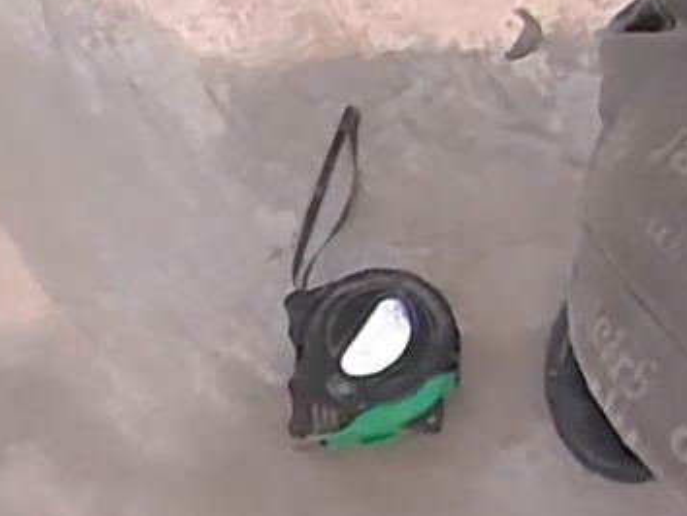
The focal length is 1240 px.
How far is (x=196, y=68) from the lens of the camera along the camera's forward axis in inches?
25.89

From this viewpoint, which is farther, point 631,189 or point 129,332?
point 129,332

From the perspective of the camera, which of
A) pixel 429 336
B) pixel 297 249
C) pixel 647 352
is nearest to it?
pixel 647 352

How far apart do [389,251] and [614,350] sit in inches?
15.71

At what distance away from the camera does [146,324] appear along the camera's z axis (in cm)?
61.5

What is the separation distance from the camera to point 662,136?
0.729 ft

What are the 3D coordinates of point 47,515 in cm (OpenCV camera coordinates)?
(-13.6, 11.7, 58.1)

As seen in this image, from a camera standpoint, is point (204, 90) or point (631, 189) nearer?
point (631, 189)

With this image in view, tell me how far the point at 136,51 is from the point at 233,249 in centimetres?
12.7

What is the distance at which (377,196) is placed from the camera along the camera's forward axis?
2.073 feet

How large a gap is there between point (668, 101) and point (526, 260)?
0.39 metres

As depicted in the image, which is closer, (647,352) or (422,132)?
(647,352)

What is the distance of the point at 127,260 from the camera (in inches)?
24.72

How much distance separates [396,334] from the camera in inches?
22.35

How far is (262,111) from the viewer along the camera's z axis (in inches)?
25.53

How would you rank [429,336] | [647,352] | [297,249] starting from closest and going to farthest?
[647,352] < [429,336] < [297,249]

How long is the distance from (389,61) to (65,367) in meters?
0.23

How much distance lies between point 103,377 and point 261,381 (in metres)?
0.08

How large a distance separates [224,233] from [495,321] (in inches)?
5.64

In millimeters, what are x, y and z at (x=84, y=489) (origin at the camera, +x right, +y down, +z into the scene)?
(-120, 107, 584)

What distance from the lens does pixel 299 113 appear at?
64.8cm

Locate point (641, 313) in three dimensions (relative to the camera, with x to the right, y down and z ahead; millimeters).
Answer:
(53, 10, 218)

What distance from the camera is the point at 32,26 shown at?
67.3cm
